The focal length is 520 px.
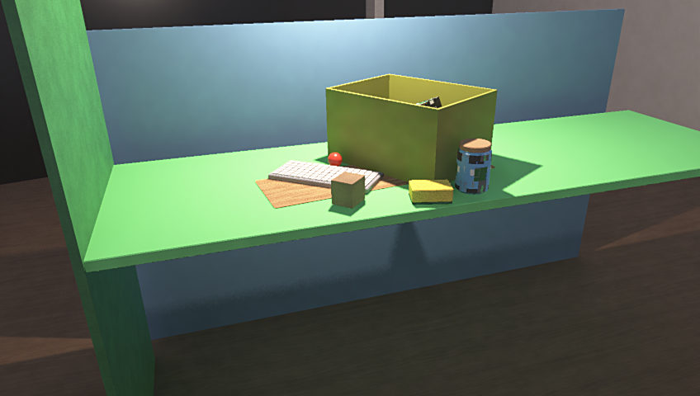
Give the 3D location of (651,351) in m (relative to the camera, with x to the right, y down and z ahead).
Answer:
(1.122, 0.569, 1.916)

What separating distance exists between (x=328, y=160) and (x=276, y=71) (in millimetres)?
442

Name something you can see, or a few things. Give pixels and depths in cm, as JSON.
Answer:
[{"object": "sponge", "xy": [430, 192], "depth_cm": 127.8}, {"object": "jar", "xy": [473, 166], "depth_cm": 130.9}, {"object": "box", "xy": [348, 190], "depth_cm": 125.3}, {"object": "keyboard", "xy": [319, 174], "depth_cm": 144.6}]

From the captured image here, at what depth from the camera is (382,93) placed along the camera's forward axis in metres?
1.725

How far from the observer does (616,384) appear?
5.795ft

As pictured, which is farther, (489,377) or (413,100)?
(489,377)

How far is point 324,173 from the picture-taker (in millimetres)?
1445

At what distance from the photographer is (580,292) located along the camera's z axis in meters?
2.268

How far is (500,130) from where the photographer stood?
6.146 feet

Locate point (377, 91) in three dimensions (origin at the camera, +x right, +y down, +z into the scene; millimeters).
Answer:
(91, -353, 1703)

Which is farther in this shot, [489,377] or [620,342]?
[620,342]

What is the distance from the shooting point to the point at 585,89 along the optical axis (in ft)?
7.144

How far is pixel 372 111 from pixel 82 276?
82.4 cm

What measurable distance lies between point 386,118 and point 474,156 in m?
0.264

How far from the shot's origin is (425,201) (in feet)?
4.223

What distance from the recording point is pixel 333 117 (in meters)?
1.548

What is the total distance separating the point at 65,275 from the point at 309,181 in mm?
1676
